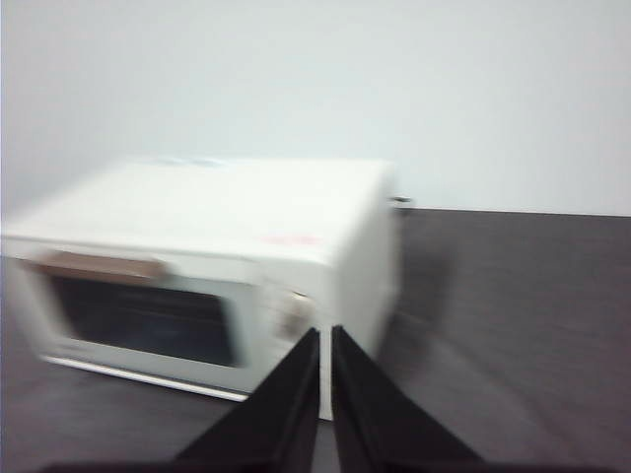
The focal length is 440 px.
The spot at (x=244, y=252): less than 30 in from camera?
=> yes
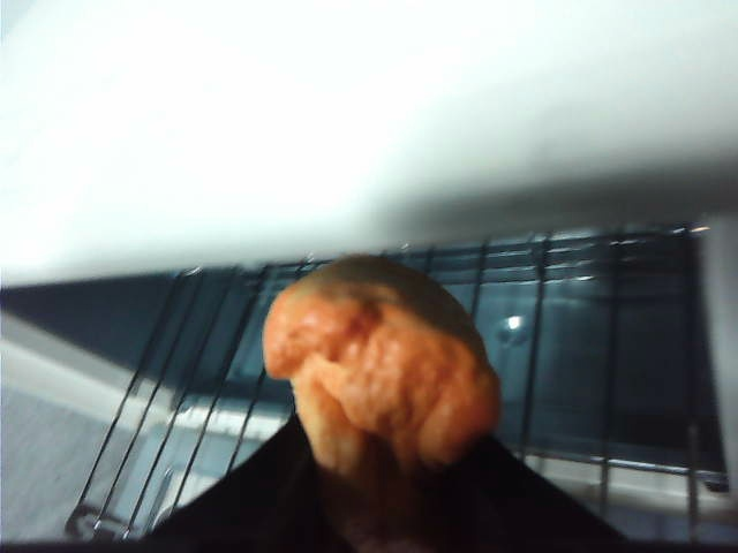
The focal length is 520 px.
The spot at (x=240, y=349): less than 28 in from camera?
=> yes
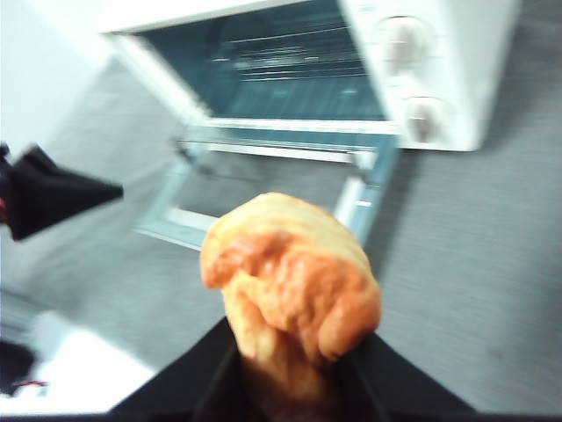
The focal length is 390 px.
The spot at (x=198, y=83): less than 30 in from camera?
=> yes
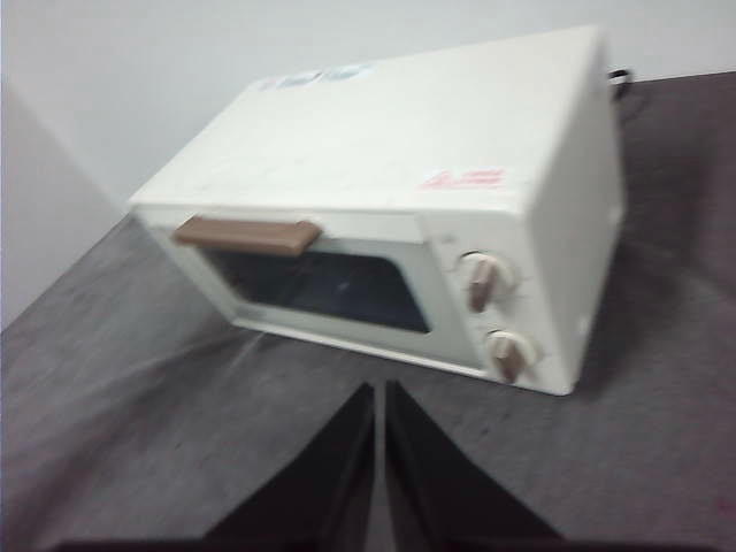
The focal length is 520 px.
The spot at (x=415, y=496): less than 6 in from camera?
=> yes
